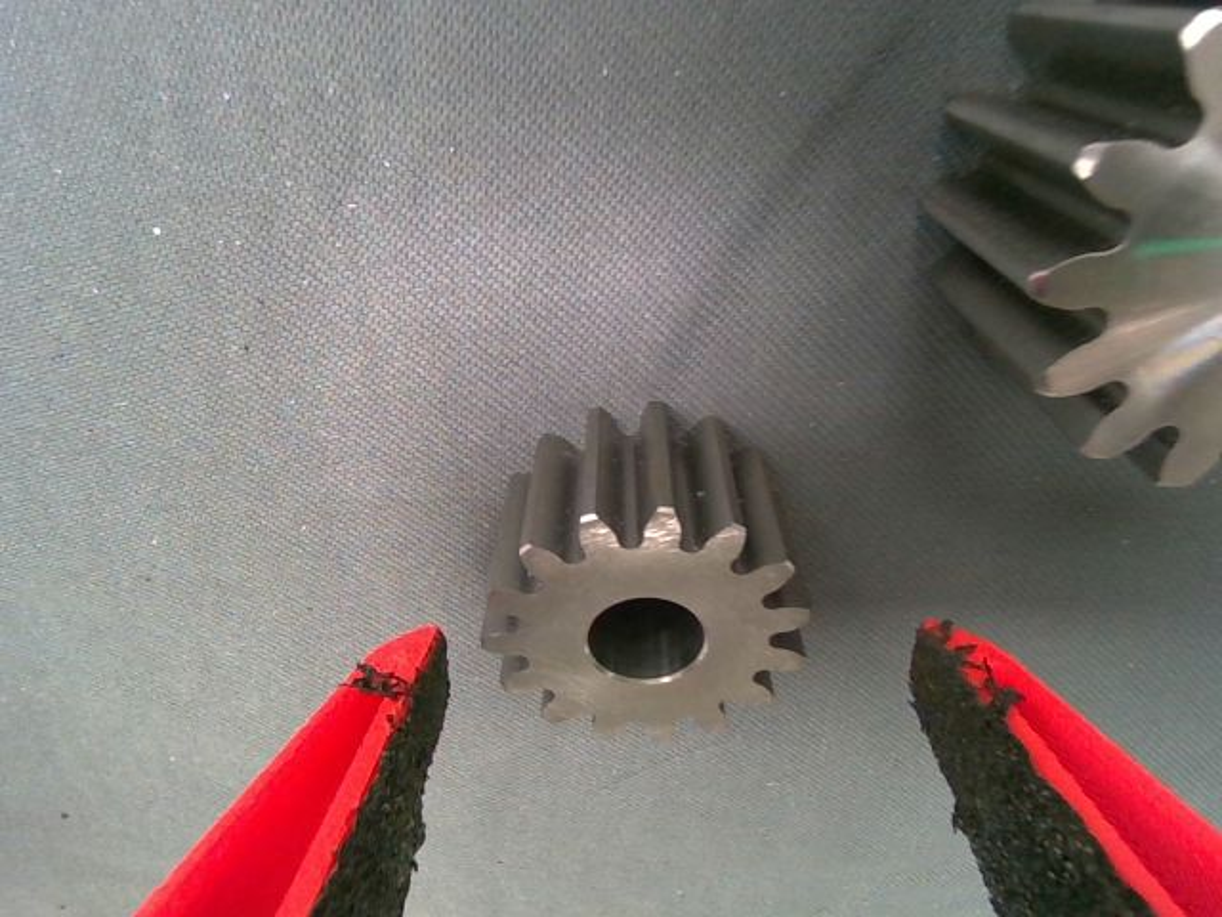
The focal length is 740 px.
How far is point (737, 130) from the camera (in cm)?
8.3
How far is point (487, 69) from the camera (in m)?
0.079
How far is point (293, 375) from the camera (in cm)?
9.8
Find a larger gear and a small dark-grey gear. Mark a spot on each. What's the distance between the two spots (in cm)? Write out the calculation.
Larger gear: at (642, 593), depth ≈ 8.6 cm
Small dark-grey gear: at (1083, 276), depth ≈ 6.1 cm
Offset across the image ≈ 4.8 cm
Depth offset = 8.6 − 6.1 = 2.5 cm
Straight-line distance = √(offset across the image² + depth offset²) = √(4.8² + 2.5²) = 5.4 cm
